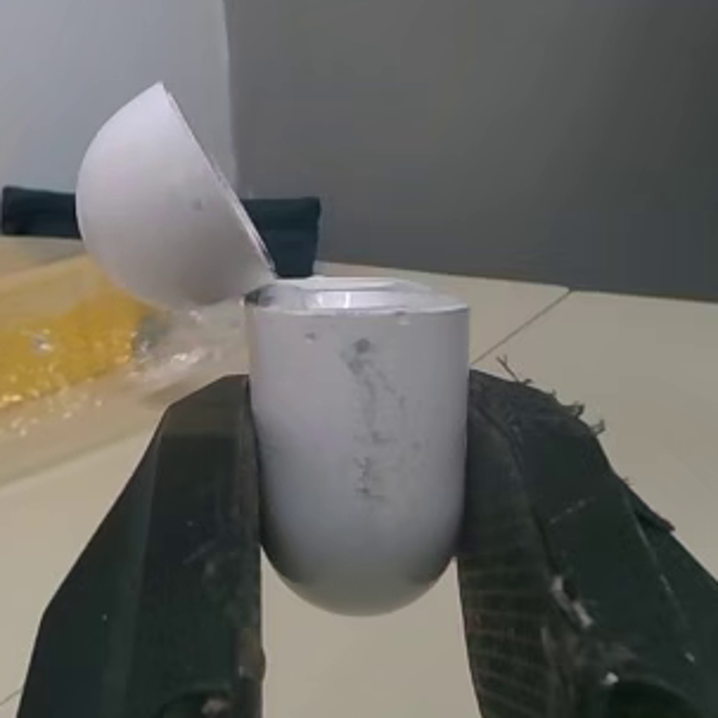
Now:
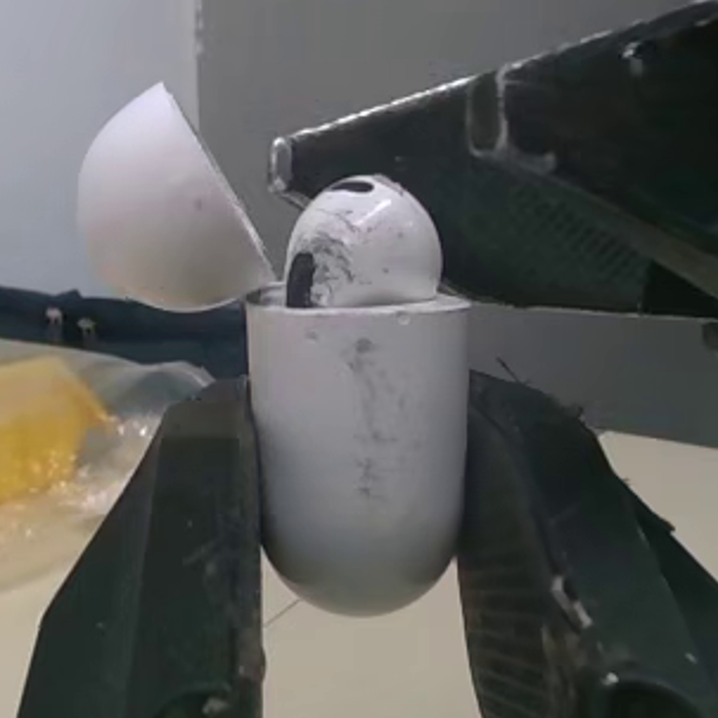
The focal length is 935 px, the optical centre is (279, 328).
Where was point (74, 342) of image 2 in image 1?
hidden
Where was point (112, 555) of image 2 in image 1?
on the gripper
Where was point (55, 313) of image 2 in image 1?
hidden
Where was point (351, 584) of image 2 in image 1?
on the gripper
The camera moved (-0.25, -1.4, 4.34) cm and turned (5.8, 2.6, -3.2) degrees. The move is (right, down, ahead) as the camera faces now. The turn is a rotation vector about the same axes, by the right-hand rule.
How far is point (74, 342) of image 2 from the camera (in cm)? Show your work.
Same point in image 1: hidden, so can't triangulate
Estimated depth ≈ 61.2 cm
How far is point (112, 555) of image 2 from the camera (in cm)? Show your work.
Same point in image 1: it moves with the camera, so can't triangulate
Estimated depth ≈ 6.9 cm
